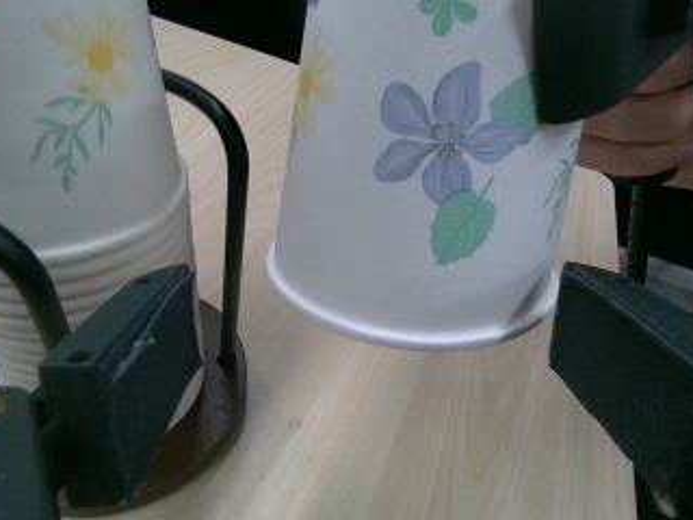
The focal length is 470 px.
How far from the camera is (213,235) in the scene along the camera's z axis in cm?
29.4

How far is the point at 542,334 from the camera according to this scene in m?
0.29

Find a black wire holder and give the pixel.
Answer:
(234, 217)

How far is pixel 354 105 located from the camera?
0.08 meters

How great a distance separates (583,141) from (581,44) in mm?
114

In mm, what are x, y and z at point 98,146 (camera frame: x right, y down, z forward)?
(-55, -25, 102)

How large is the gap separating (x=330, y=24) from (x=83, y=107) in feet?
0.18

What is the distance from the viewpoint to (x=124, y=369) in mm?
64

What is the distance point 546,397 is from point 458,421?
57mm

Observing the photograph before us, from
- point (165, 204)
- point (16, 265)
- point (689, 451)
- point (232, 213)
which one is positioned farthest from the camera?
point (232, 213)

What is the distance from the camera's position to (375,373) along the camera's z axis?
0.24 meters

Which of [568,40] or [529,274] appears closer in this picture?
[568,40]

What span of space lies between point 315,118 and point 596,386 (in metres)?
0.07

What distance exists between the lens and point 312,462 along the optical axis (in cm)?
19.8

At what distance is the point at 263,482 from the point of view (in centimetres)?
18.8

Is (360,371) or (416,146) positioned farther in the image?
(360,371)

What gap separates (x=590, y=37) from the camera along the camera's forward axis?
72 millimetres

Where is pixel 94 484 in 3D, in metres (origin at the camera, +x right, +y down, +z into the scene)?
(-0.035, 0.031, 0.063)
